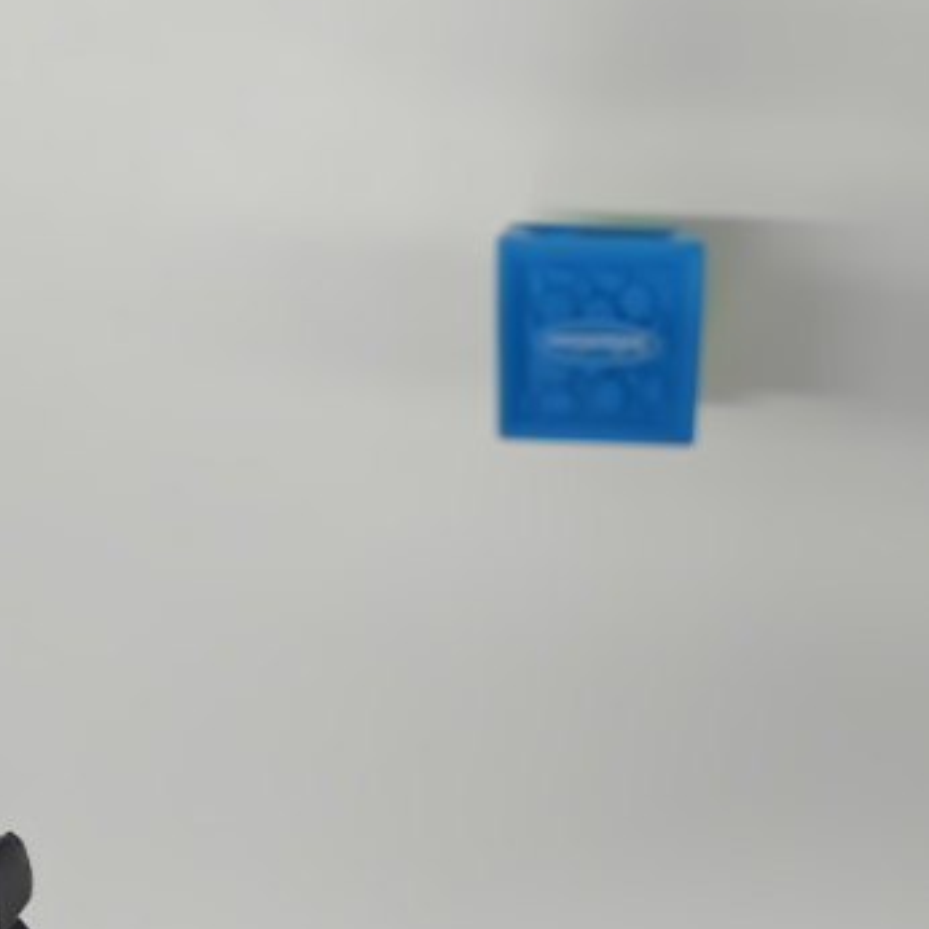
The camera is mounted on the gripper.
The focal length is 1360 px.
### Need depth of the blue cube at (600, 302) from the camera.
Somewhere near 35.2 centimetres.

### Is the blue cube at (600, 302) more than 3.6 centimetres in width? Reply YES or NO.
YES.

